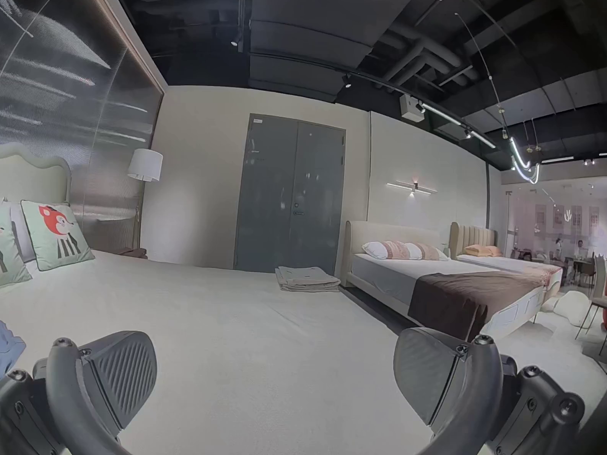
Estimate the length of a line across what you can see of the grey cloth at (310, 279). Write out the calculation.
Physical size ≈ 31.4 cm
Edge pixels: (277, 279), (338, 279)
Size in pixels = 338 - 277 = 61 px
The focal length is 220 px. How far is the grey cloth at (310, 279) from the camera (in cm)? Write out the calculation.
Depth = focal length × physical size / size in pixels = 220 × 31.4 / 61 = 113.2 cm
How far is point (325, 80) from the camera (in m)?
2.47
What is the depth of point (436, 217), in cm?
327.5
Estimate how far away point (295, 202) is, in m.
2.94
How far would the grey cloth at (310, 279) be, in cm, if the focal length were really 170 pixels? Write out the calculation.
Depth = focal length × physical size / size in pixels = 170 × 31.4 / 61 = 87.5 cm
